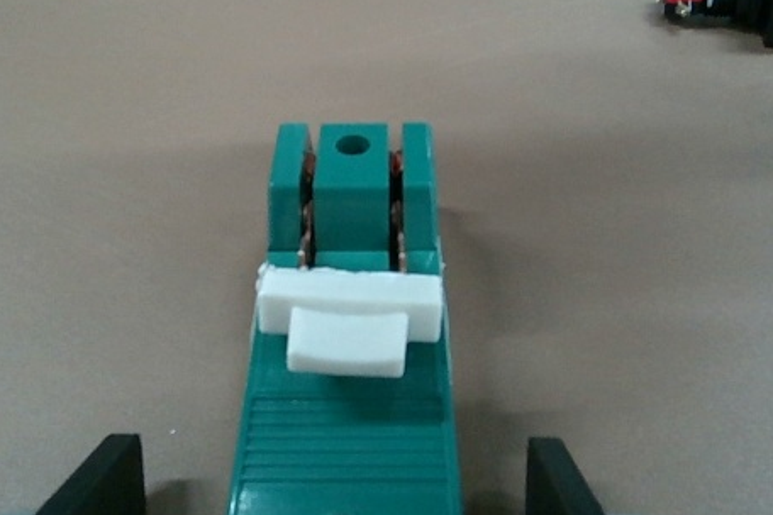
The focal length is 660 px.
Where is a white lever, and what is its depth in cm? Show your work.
Position in the image: (348, 317)
Edge pixels: (258, 316), (439, 327)
Apparent size = sqrt((439 - 258)**2 + (327 - 316)**2) = 181 px
Physical size ~ 3.7 cm
Depth = focal length * physical size / apparent size = 660 * 3.7 / 181 = 13.5 cm
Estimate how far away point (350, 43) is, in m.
0.312
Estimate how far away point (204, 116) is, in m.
0.268
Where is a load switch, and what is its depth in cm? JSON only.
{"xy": [348, 366], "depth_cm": 12.5}
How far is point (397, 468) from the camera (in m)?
0.123
